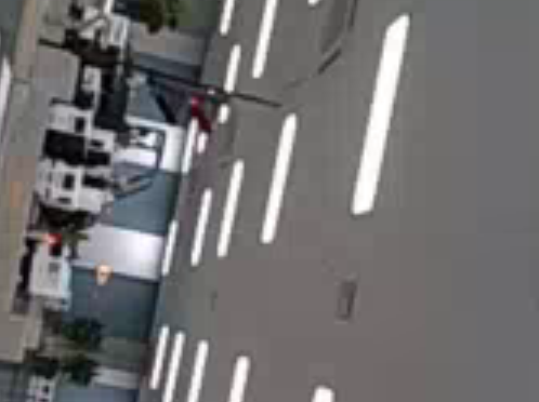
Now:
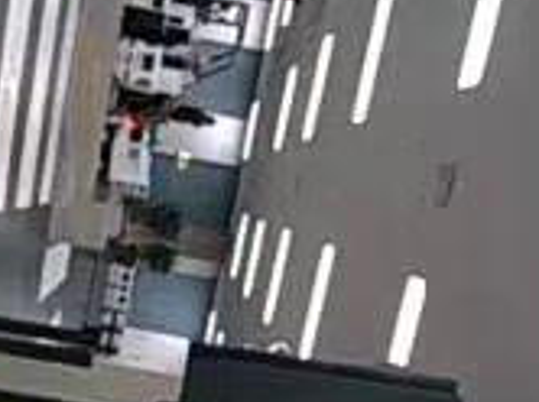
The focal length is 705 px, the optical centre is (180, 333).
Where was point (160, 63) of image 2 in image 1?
[81, 182]
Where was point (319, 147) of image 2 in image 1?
[233, 264]
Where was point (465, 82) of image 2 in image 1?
[359, 208]
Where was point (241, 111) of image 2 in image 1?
[161, 229]
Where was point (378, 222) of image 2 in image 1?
[287, 334]
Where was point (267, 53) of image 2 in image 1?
[185, 175]
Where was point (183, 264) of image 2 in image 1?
[104, 375]
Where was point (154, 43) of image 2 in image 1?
[75, 164]
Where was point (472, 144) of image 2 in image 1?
[368, 263]
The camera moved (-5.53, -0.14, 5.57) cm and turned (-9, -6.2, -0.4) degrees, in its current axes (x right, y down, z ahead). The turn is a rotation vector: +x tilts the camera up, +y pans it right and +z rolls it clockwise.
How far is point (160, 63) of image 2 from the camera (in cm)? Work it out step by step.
Same point in image 1: (81, 182)
Lens distortion: small
Corrected for the turn = (81, 182) rotated by (9, 6.2, 0.4) degrees = (157, 63)
Shift in x = 157 - 160 = -3 px, too small to triangulate
Depth ≈ 858.4 cm
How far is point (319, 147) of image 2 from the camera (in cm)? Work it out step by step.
Same point in image 1: (233, 264)
Lens distortion: small
Corrected for the turn = (233, 264) rotated by (9, 6.2, 0.4) degrees = (314, 148)
Shift in x = 314 - 319 = -5 px, too small to triangulate
Depth ≈ 771.0 cm
